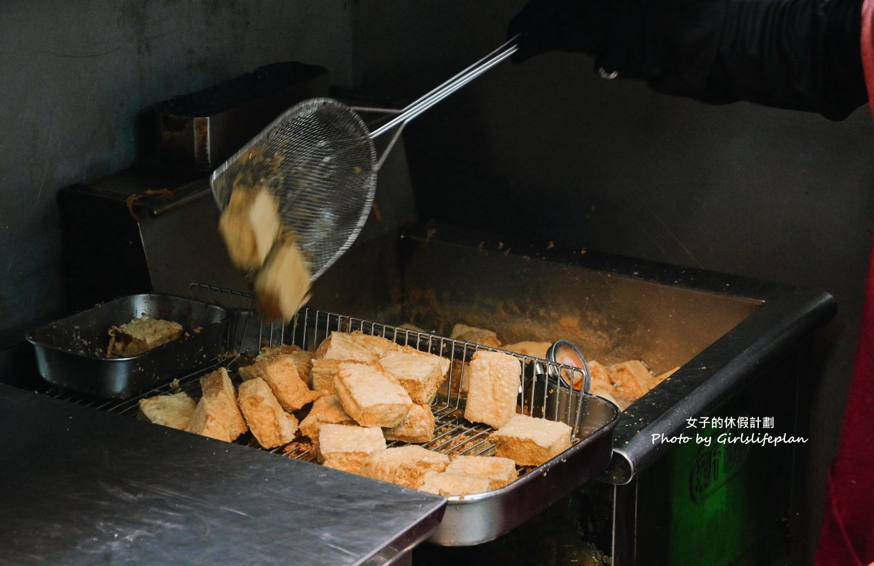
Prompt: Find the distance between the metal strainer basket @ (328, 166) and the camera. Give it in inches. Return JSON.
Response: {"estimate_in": 53}

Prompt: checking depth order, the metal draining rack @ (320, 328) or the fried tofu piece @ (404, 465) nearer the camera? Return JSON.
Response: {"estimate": "fried tofu piece"}

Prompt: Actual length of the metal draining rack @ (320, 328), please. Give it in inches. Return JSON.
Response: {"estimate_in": 19}

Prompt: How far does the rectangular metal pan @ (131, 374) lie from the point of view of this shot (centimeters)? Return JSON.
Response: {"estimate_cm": 126}

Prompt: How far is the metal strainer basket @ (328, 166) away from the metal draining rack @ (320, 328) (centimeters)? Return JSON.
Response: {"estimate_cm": 17}

